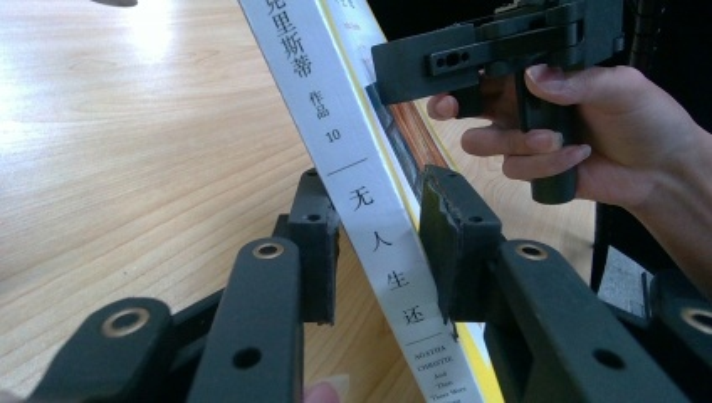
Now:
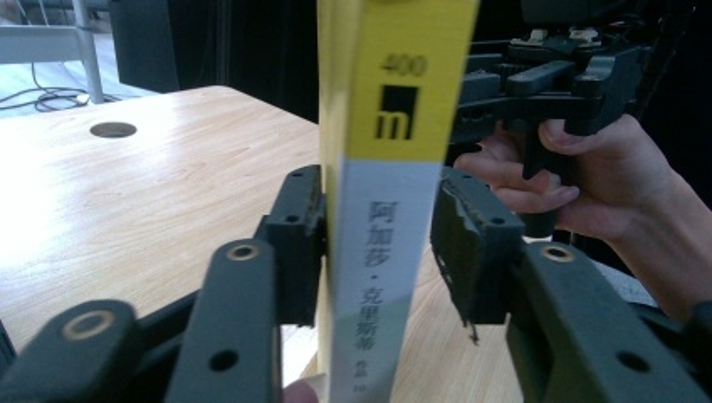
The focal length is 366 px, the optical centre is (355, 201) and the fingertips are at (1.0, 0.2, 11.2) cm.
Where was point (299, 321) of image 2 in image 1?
[551, 63]
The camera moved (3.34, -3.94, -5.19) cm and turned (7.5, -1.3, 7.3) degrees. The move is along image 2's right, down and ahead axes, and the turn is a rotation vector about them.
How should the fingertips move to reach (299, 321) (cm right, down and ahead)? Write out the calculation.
Same point in image 1: (551, 63)
Lens distortion: small
Corrected for the turn = (551, 63) rotated by (-7.5, 1.3, -7.3) degrees = (537, 91)
Parallax in x = 537 - 299 = 238 px
Pixels from centre = 537 - 355 = 182 px
Depth = (focal length * move right - pixels from centre * move ahead) / parallax = (366 * 3.34 - 182 * (-5.19)) / 238 = (1222.44 - (-944.58)) / 238 = 2167.02 / 238 = 9.1 cm
Right of the camera = (x - centre x) * depth / focal length = (299 - 355) * 9.1 / 366 = -1.4 cm
Down from the camera = (y - centre y) * depth / focal length = (321 - 201) * 9.1 / 366 = 3.0 cm
From the fingertips = (right, down, depth) - fingertips = (-1.4, 3.0, 9.1) - (1.0, 0.2, 11.2) = (-2.4, 2.8, -2.1) cm
Between the fingers? no
